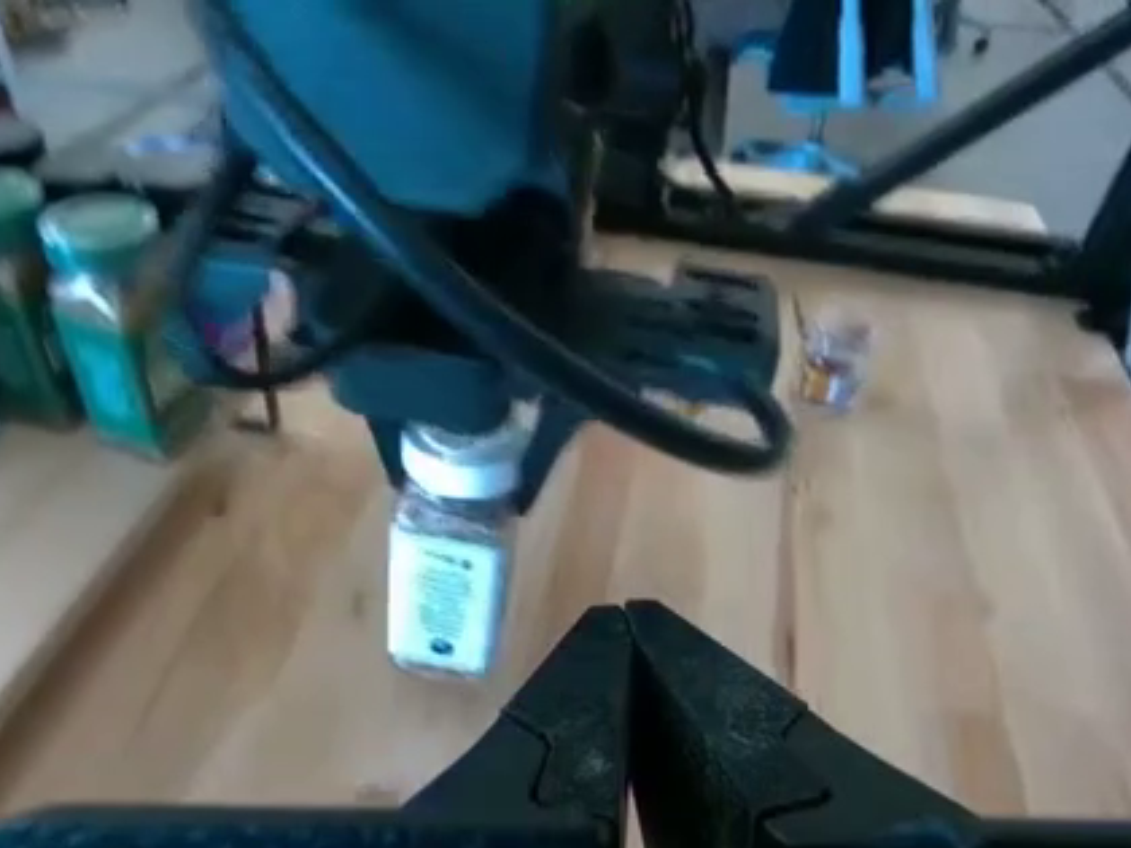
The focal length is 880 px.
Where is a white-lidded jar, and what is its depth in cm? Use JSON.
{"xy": [453, 526], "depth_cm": 30.4}
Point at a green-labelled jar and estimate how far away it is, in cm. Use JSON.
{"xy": [146, 407], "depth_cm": 37.4}
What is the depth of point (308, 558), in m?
0.419
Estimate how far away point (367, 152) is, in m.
0.154
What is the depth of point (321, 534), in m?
0.432
